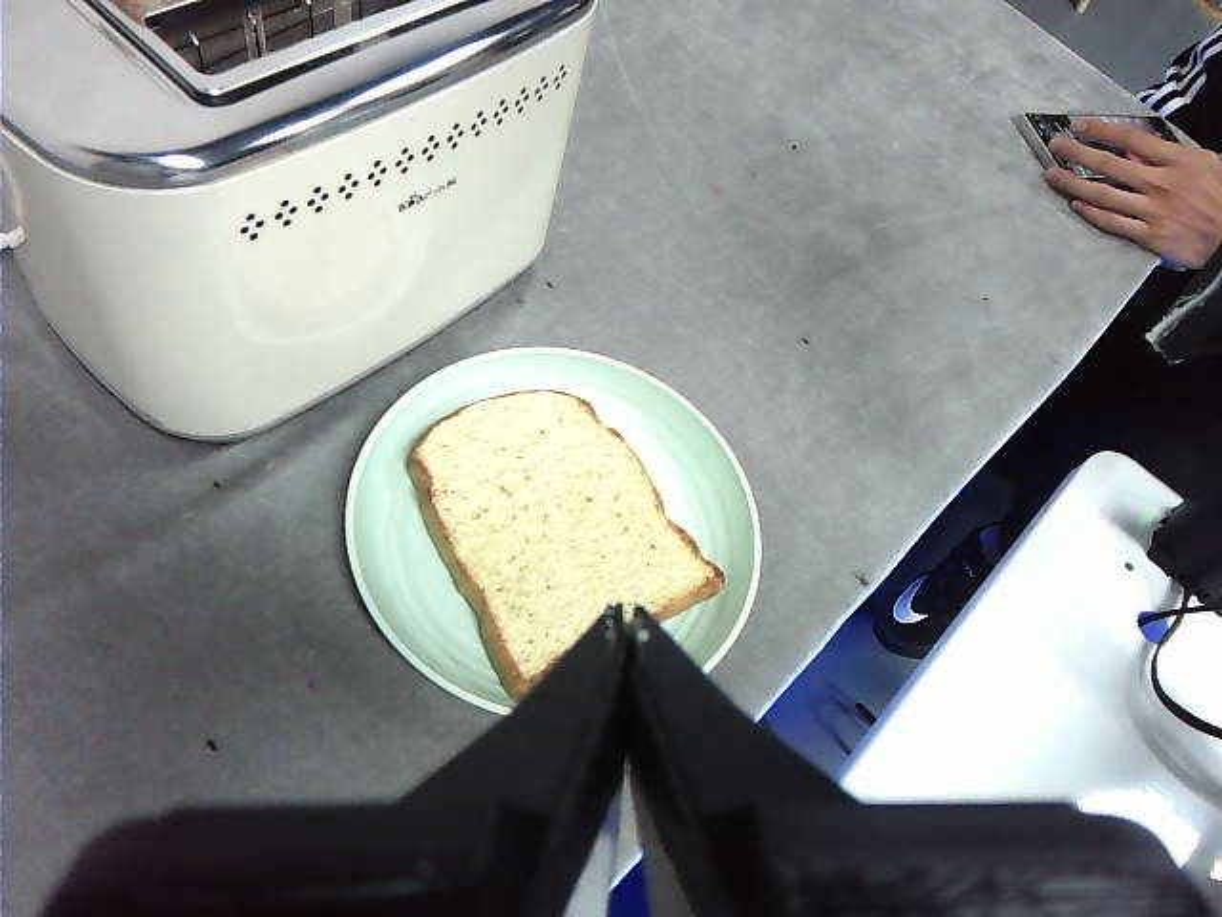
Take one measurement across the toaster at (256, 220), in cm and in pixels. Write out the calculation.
Physical size ≈ 24.2 cm
Opposite edges: (16, 220), (548, 220)
Apparent size = 548 - 16 = 532 px
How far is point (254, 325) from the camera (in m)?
0.348
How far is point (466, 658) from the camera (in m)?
0.389
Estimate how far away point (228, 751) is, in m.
0.352
